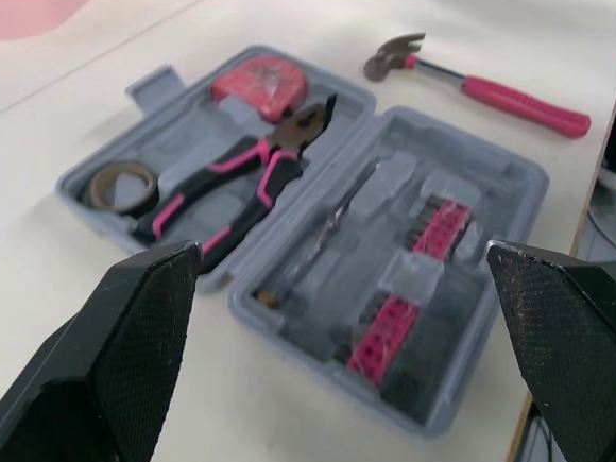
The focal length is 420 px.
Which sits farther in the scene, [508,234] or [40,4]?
[40,4]

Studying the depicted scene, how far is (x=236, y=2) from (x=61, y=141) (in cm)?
23.2

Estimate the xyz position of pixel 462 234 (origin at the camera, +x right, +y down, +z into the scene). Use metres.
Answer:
(0.092, 0.002, 0.248)

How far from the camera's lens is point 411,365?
20.8 cm

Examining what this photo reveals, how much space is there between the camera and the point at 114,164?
0.861 feet

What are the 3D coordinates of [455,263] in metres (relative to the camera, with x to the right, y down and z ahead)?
(0.084, 0.019, 0.238)

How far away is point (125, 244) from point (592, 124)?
0.367 meters

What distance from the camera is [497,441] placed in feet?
0.639

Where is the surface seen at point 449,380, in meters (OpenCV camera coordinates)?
(0.066, 0.070, 0.196)

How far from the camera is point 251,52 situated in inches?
12.96

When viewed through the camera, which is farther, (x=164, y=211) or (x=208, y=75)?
(x=208, y=75)

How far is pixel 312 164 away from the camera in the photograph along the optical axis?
26.8cm

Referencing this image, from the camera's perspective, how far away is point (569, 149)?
32.1cm

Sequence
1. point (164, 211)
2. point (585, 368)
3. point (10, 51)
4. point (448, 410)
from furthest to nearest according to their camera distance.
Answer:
1. point (10, 51)
2. point (164, 211)
3. point (448, 410)
4. point (585, 368)

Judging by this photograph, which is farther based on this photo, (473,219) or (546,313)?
(473,219)

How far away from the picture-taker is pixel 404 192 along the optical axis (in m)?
0.267

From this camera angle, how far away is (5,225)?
0.241 m

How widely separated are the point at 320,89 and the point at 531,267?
263 mm

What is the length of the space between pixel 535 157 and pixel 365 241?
16.3cm

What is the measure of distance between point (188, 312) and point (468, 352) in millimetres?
157

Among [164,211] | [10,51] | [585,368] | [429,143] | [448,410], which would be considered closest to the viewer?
[585,368]

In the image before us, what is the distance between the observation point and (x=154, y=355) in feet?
0.241

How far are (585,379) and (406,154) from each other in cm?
22.6
